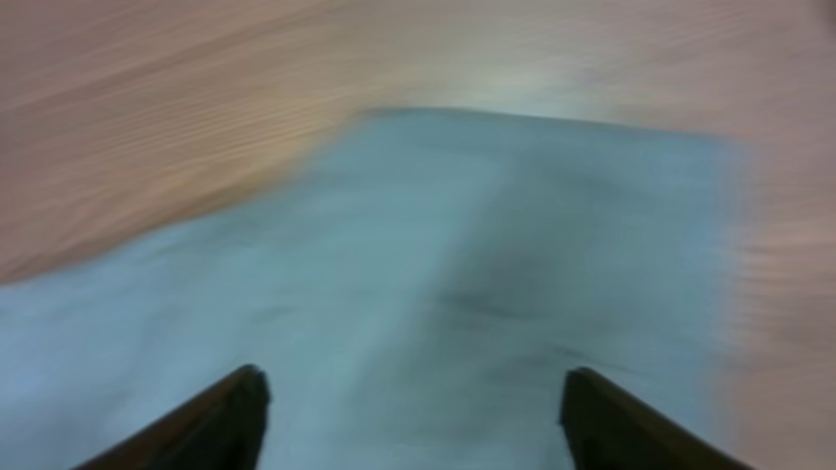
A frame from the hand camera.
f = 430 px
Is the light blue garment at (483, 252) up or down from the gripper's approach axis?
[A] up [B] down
B
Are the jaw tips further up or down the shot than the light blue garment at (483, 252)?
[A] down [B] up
A
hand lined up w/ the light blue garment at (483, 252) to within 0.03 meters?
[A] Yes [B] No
B
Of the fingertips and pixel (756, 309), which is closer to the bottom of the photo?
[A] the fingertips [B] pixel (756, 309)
A
